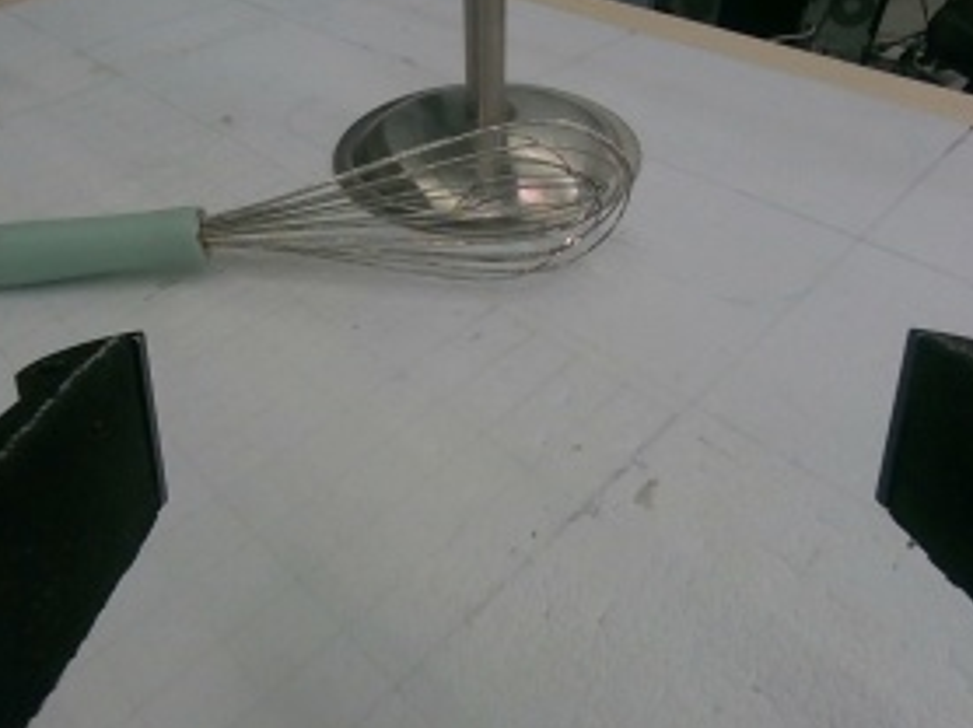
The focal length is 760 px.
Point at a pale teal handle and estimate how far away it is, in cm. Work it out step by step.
Position in the image: (26, 250)
Opposite edges: (47, 223), (52, 282)
Size in pixels = √((52 − 47)² + (282 − 223)²) = 59 px
True size ≈ 2.3 cm
Distance = focal length × true size / size in pixels = 760 × 2.3 / 59 = 29.6 cm
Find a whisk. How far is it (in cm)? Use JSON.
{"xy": [491, 201], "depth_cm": 33.1}
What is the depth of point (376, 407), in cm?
25.0
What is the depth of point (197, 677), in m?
0.185
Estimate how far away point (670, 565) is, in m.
0.201
